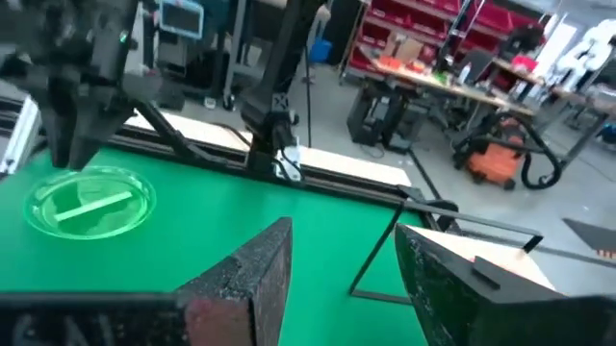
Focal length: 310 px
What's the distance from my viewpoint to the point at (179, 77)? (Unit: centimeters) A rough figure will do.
It's roughly 261 centimeters from the lens.

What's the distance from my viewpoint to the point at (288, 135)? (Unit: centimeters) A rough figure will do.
It's roughly 57 centimeters from the lens.

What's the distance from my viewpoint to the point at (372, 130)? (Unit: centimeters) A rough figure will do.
It's roughly 285 centimeters from the lens.

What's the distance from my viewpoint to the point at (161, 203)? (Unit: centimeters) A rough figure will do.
It's roughly 49 centimeters from the lens.

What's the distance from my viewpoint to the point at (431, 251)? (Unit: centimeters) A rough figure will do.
It's roughly 8 centimeters from the lens.

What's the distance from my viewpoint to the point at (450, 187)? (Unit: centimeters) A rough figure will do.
It's roughly 267 centimeters from the lens.

